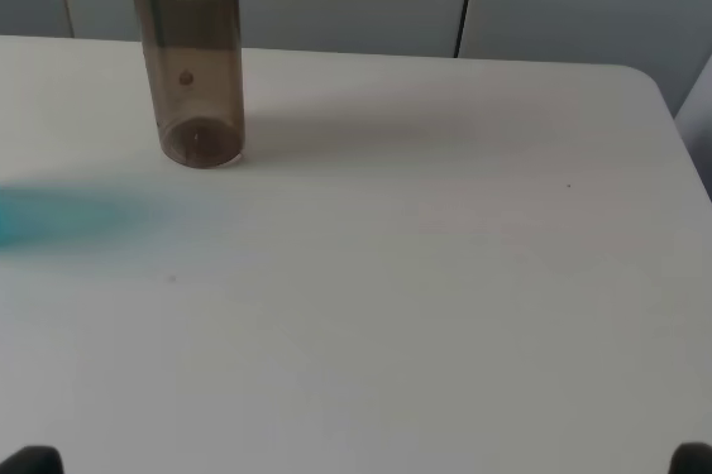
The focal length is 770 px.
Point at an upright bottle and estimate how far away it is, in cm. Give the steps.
Pixel: (189, 70)
Edge pixels: (147, 69), (241, 65)
Span in pixels = sqrt((241 - 147)^2 + (69 - 65)^2) = 94 px
Actual span: about 5.4 cm
Distance from the camera = focal length * actual span / span in pixels = 770 * 5.4 / 94 = 44.2 cm
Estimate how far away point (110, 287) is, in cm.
42.5
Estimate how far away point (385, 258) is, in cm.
45.8
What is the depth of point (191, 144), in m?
0.484
